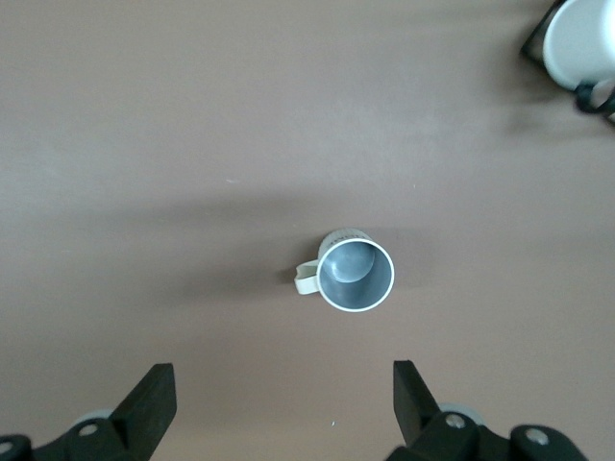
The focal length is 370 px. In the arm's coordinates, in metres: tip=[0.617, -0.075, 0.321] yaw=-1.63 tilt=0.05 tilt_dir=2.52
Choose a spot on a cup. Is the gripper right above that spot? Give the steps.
Cup: at (353, 271)
Spot straight below the gripper: (305, 237)
Offset right in the picture ≈ 0.063 m
Offset up in the picture ≈ -0.045 m
Picture right, in the arm's axes = (cos(yaw), sin(yaw)) = (cos(-1.63), sin(-1.63)) = (-0.059, -0.998)
Picture up, in the arm's axes = (-sin(yaw), cos(yaw)) = (0.998, -0.059)
Move = offset right · picture right + offset up · picture up = 0.063 · (-0.059, -0.998) + (-0.045) · (0.998, -0.059) = (-0.049, -0.060) m
Target = tip + move = (0.617, -0.075) + (-0.049, -0.060) = (0.568, -0.135) m
Distance to move = √((-0.049)² + (-0.060)²) = 0.077 m
Lined up (within 0.02 m)? 0.077 ≥ 0.02, so no
